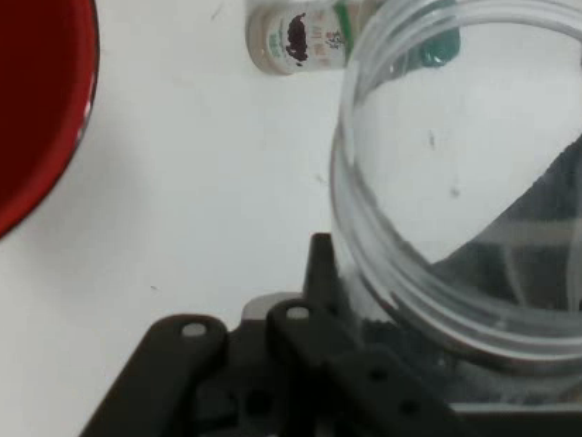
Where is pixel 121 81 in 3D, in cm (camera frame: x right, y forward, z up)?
(-7.4, 37.6, 6.1)

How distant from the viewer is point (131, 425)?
11.5 cm

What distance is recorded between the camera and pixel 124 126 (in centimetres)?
37.8

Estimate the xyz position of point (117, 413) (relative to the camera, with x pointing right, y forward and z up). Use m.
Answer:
(-0.023, 0.118, -0.026)

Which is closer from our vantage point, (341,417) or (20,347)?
(341,417)

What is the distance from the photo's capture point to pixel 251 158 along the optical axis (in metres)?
0.437

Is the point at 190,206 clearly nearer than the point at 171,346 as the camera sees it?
No

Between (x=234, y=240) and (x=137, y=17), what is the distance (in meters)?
0.119

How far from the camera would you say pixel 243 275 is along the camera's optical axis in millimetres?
436

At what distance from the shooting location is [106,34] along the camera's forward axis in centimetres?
36.9

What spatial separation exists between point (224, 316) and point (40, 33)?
0.181m

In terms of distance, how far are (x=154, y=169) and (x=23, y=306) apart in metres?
0.084

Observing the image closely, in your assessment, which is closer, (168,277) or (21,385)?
(21,385)

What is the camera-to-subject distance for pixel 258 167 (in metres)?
0.441

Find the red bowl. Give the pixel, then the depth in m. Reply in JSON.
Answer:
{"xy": [35, 102], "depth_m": 0.293}

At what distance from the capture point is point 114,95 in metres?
0.374

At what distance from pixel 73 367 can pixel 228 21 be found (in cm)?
18.0

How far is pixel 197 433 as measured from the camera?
0.134 metres
